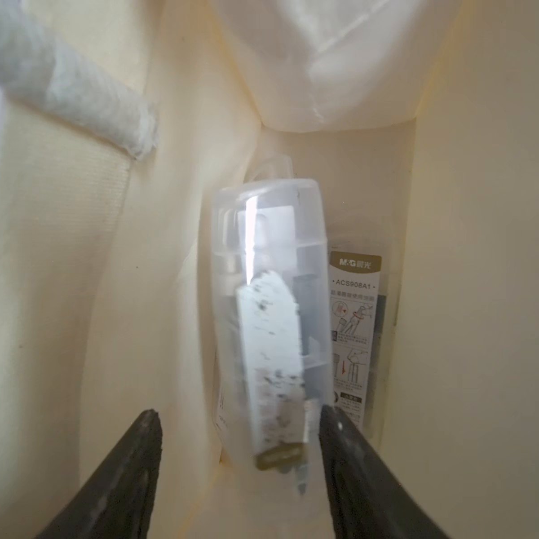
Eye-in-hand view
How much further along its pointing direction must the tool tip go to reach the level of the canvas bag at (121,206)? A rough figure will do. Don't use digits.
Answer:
two centimetres
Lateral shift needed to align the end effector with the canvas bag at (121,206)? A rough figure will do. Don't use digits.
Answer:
three centimetres to the left
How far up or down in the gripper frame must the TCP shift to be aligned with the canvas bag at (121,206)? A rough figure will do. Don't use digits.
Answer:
six centimetres up
